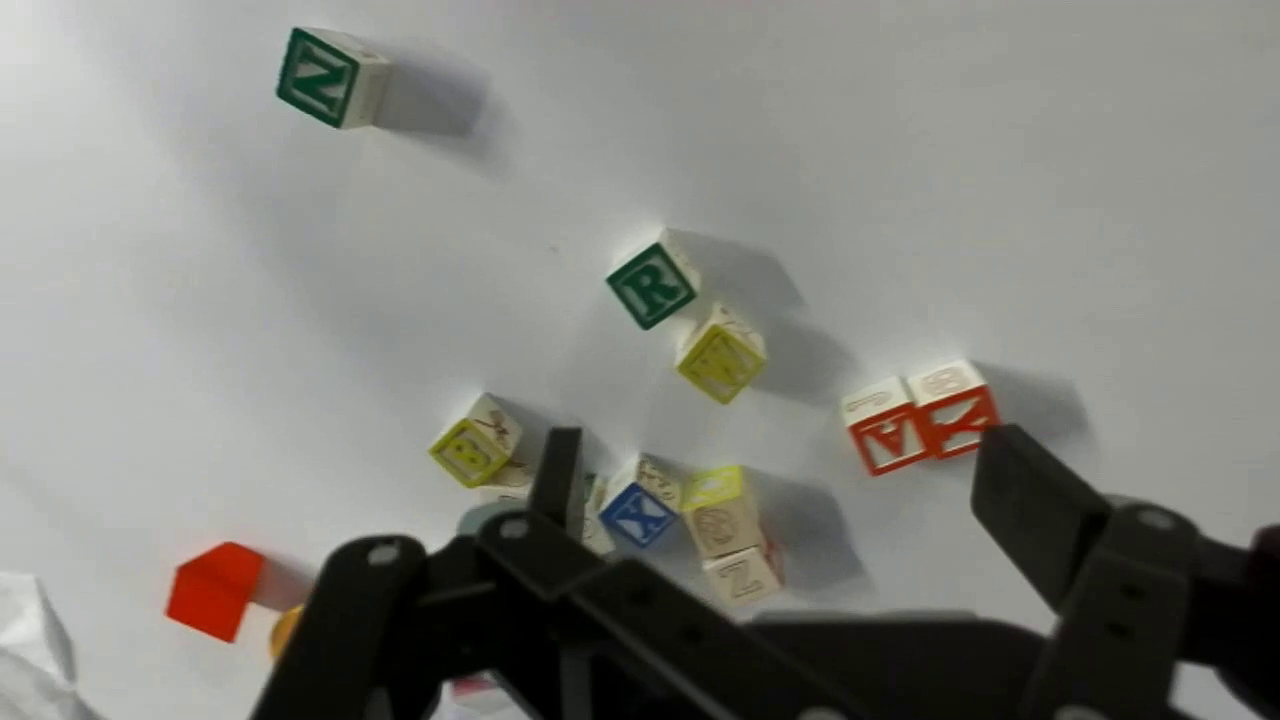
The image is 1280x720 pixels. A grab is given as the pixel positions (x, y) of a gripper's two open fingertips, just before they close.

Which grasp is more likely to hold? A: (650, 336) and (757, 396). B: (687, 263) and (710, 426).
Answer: A

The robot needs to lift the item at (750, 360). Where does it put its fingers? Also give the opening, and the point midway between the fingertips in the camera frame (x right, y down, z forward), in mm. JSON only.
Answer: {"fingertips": [[672, 390], [769, 298]], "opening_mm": 66, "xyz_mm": [35, -9, 350]}

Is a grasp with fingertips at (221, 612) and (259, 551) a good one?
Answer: Yes

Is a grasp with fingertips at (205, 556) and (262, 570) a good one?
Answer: No

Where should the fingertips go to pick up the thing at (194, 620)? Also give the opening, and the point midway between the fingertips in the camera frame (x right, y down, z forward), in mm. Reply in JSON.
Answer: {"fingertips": [[183, 556], [282, 600]], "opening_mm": 62, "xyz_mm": [-245, 128, 436]}

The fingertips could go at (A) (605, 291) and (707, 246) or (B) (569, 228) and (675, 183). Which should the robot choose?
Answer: A

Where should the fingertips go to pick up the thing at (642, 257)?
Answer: [[611, 303], [703, 239]]

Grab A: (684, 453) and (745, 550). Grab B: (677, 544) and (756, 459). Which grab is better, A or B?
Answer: B

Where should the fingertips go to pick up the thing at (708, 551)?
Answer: [[676, 550], [754, 456]]

